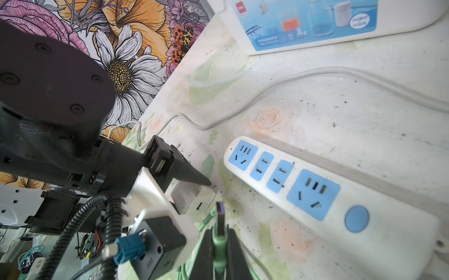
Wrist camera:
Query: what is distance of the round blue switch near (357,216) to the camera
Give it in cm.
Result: ~12.3 cm
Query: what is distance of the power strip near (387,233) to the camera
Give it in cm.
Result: ~11.1 cm
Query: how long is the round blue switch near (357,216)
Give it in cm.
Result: ~2.1 cm
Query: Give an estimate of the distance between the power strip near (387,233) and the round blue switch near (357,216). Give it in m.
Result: ~0.017 m
